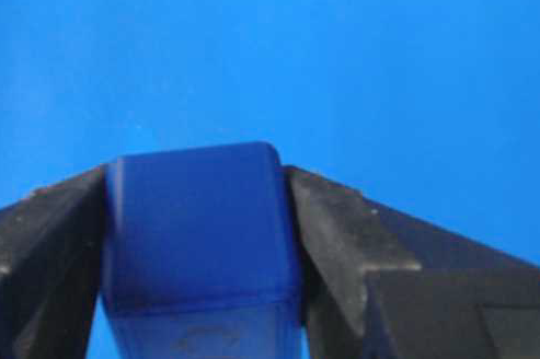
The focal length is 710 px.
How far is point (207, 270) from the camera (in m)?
0.131
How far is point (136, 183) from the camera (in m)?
0.145
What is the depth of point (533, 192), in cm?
27.5
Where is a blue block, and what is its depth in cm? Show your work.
Pixel: (199, 232)
Endpoints: (102, 281), (298, 260)
Size in pixels = √((298 - 102)² + (281 - 260)²) = 197 px
True size ≈ 3.6 cm
Distance = focal length × true size / size in pixels = 710 × 3.6 / 197 = 13.0 cm
